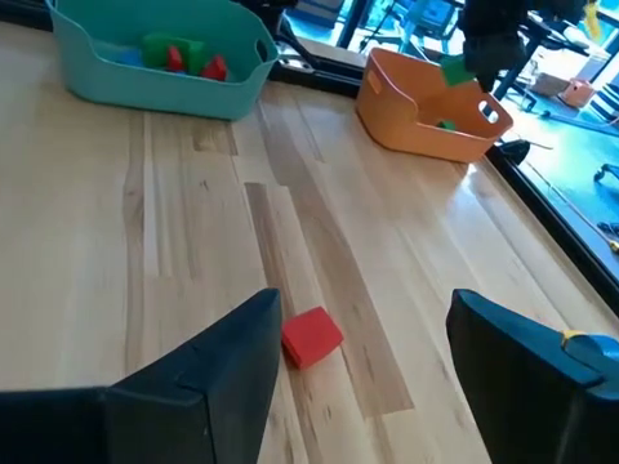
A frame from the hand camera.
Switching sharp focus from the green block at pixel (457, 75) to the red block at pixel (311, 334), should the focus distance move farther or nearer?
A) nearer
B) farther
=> A) nearer
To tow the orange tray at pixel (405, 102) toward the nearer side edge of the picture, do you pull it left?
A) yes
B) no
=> B) no
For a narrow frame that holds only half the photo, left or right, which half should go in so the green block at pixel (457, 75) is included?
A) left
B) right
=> B) right
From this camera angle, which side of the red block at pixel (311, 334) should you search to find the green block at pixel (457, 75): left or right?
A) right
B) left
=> A) right
